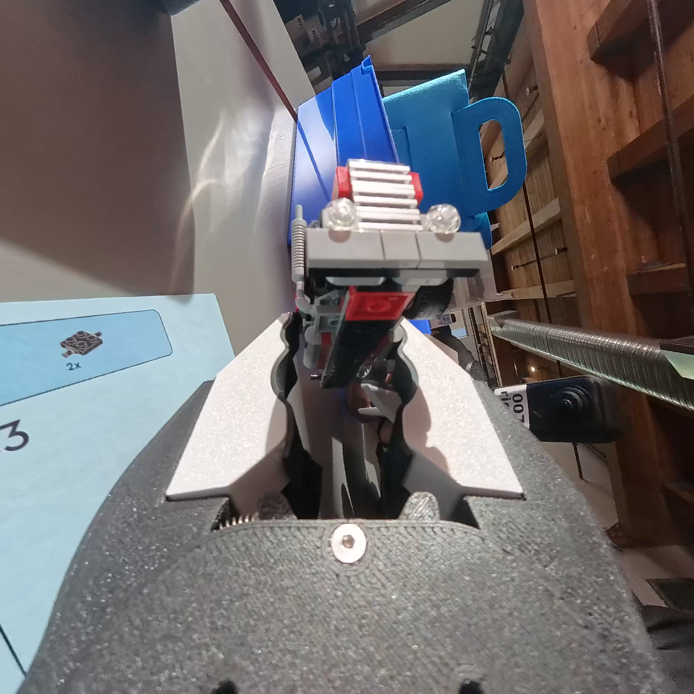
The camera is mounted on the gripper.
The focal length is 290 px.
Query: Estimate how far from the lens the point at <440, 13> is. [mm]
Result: 3954 mm
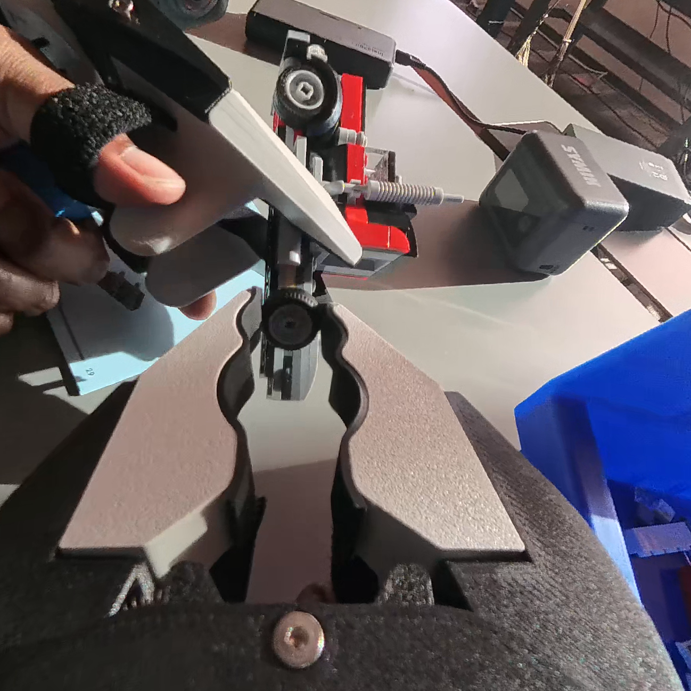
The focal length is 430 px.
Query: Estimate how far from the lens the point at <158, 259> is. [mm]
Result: 175 mm
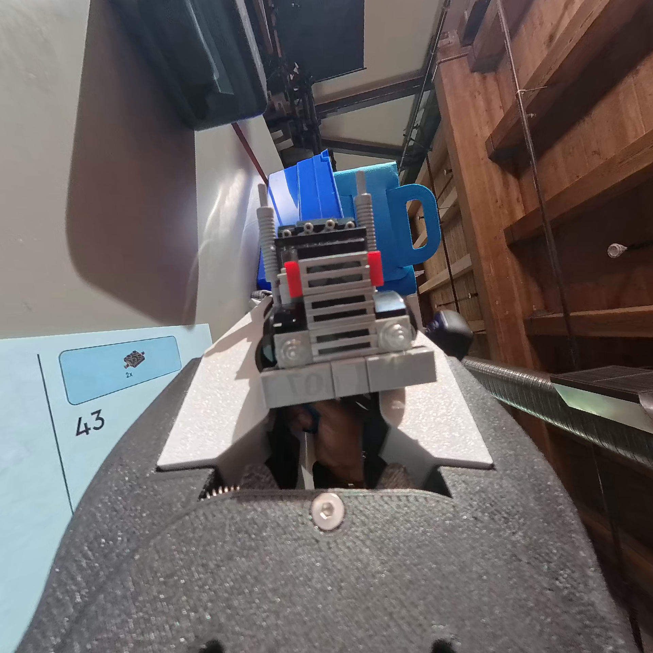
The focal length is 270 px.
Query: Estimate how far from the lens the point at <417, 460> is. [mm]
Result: 65 mm
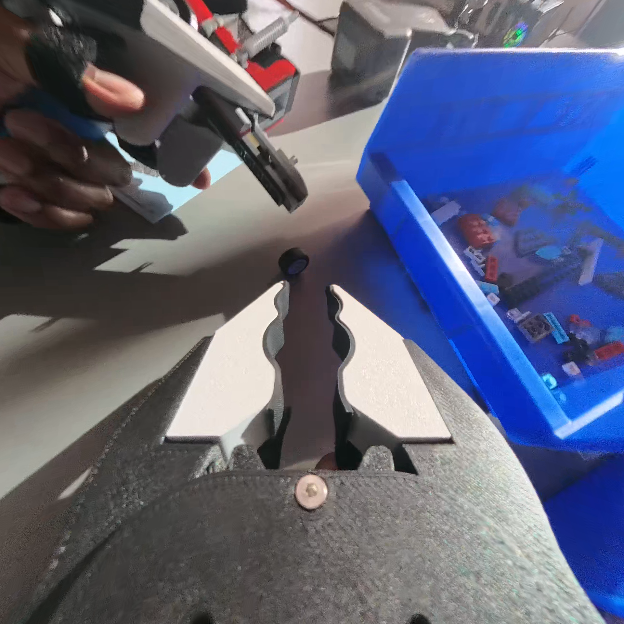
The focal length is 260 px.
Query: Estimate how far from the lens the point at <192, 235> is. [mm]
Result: 193 mm
